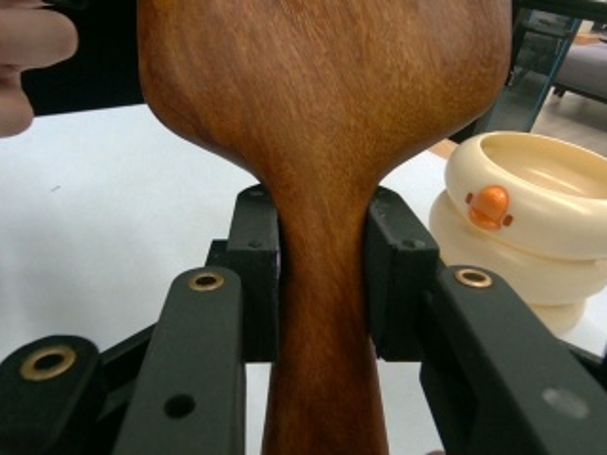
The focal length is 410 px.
Prompt: Can you tell how much farther the camera is from pixel 196,74 than from pixel 222,419? [cm] Tell me briefly.
Response: Something like 3.4 cm.

Prompt: Can you tell how much farther the camera is from pixel 50,311 than from pixel 325,74? [cm] Tell me briefly.
Response: Something like 15.2 cm.

Prompt: Can you tell how much farther the camera is from pixel 598,188 than from pixel 573,228? [cm] Tell me briefly.
Response: Something like 3.9 cm.

